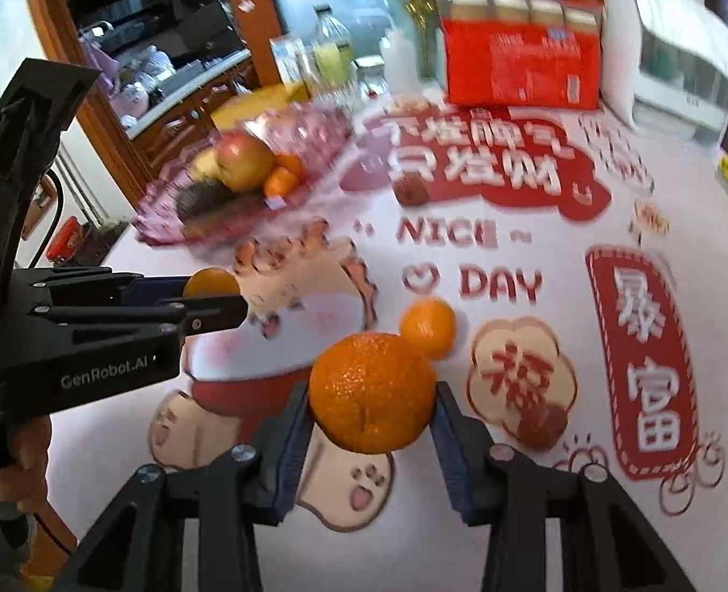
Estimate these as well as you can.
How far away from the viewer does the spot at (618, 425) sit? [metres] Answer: 0.162
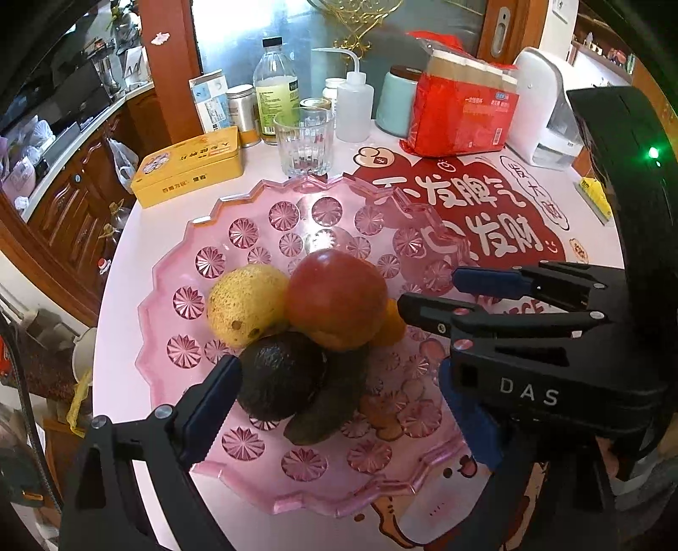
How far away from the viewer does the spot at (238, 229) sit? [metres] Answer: 0.233
